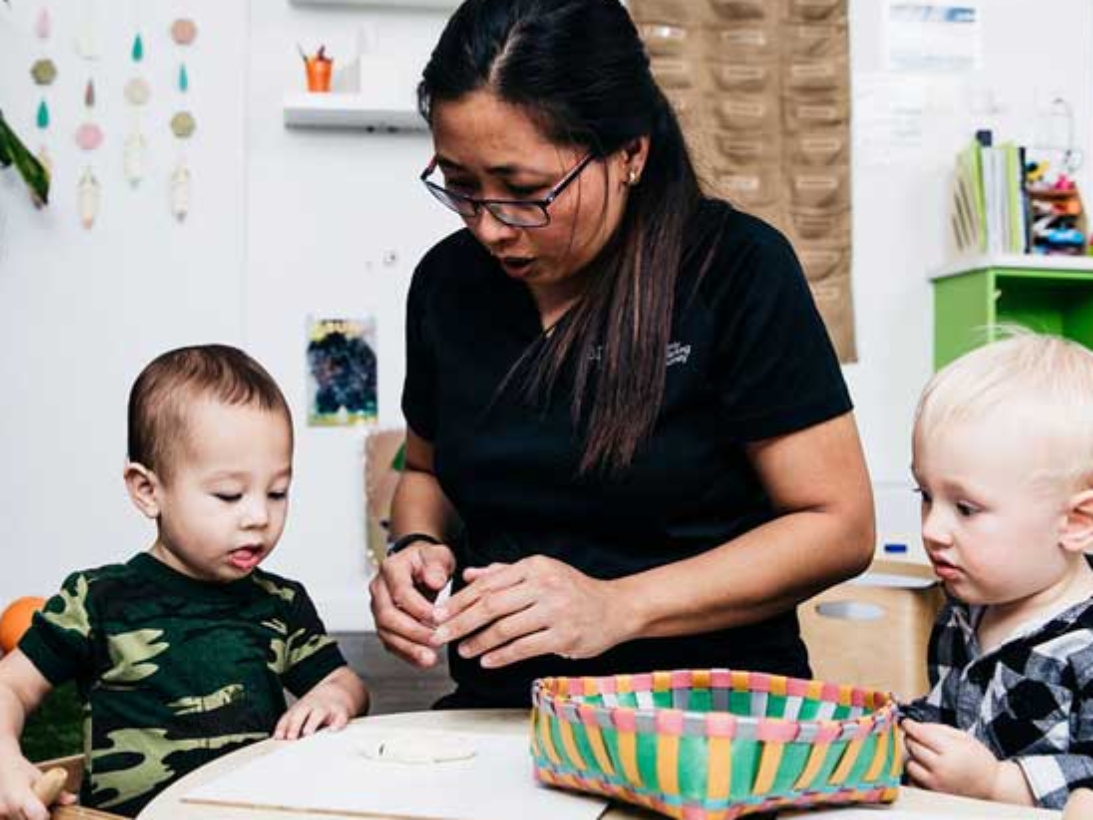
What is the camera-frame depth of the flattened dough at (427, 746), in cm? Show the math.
Opposite edges: (364, 748), (476, 748)
True size parallel to the image plane ≈ 7.0 cm
Size in the image = 476 - 364 = 112 px
Focal length ≈ 1420 px
Depth = focal length × true size / size in the image = 1420 × 7.0 / 112 = 88.8 cm
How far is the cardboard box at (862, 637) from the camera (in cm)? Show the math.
Opposite edges: (901, 558), (902, 702)
True size parallel to the image plane ≈ 18.4 cm
Size in the image = √((902 - 901)² + (702 - 558)²) = 144 px
Depth = focal length × true size / size in the image = 1420 × 18.4 / 144 = 181.4 cm
